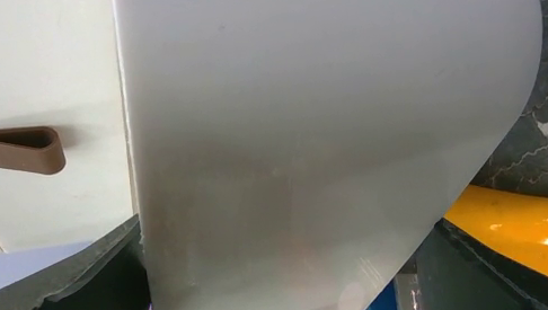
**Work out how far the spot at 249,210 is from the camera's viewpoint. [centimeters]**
8.5

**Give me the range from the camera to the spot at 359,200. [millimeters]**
92

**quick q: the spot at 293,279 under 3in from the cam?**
No

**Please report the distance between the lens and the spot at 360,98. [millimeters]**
72

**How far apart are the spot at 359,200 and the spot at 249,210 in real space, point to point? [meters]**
0.022

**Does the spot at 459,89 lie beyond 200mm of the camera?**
No

